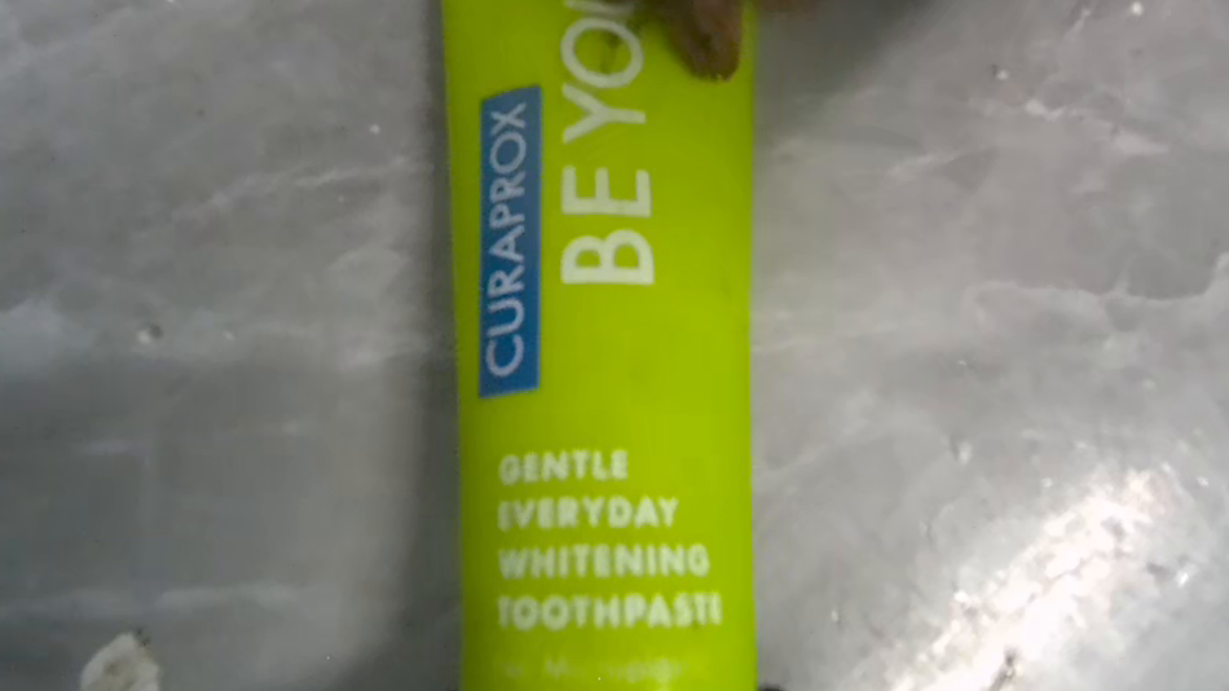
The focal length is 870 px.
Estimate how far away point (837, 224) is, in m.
0.11
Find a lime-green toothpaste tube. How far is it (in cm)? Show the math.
Position in the image: (604, 401)
Opposite edges: (457, 381), (749, 375)
Size in pixels = sqrt((749 - 457)^2 + (381 - 375)^2) = 292 px
Actual size: about 3.2 cm
Depth = focal length * actual size / size in pixels = 870 * 3.2 / 292 = 9.5 cm
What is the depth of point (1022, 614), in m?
0.10
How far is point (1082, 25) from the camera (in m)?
0.12
